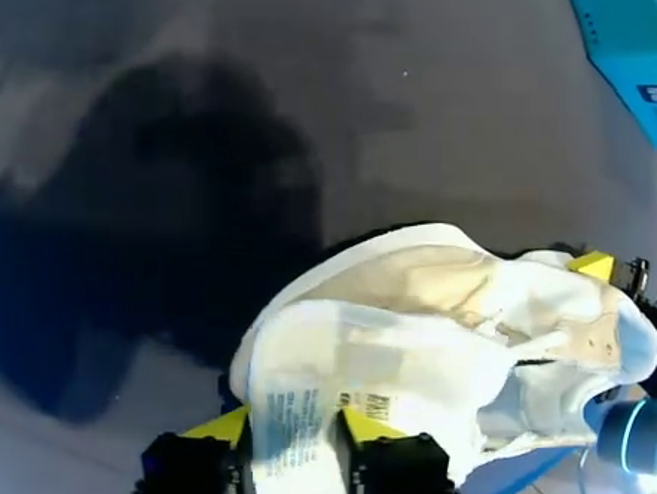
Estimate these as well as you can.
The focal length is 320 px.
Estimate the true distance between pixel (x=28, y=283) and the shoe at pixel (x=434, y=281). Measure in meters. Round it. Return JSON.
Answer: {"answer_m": 0.22}
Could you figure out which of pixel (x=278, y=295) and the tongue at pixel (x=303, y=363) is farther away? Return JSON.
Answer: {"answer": "pixel (x=278, y=295)"}
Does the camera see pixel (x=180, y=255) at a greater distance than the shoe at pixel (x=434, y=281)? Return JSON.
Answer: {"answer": false}
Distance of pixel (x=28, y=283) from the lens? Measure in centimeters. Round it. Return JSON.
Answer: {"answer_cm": 11}
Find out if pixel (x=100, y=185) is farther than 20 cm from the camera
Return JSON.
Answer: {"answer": false}
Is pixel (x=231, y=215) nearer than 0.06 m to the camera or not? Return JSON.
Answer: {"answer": false}
